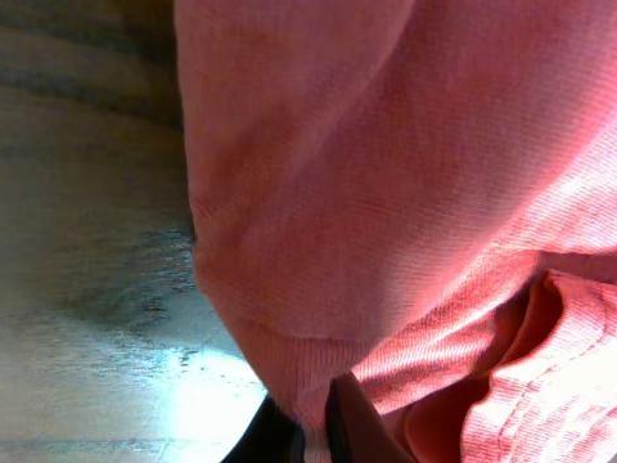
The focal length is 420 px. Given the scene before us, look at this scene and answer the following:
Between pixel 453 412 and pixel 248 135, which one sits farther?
pixel 453 412

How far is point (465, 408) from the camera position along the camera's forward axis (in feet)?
0.410

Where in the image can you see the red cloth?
(415,193)

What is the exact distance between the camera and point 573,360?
0.119m

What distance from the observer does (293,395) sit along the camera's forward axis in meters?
0.072

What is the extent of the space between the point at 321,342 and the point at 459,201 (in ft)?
0.116

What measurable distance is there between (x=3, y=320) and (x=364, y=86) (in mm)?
71

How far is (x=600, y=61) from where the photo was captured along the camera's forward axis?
6.3 cm

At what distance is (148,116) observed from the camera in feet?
0.194

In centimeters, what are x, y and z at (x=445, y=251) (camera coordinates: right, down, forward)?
(2.5, 0.4, 7.5)

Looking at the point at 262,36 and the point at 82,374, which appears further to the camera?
the point at 82,374

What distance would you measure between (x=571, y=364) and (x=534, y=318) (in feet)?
0.092

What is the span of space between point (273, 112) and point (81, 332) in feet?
0.173

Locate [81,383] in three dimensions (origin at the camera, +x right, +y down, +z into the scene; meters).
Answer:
(-0.045, 0.030, 0.083)

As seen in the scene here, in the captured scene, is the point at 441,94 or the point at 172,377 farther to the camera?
the point at 172,377

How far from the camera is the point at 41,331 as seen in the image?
0.242ft

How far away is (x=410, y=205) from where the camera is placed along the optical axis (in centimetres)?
7.0

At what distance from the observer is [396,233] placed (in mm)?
71
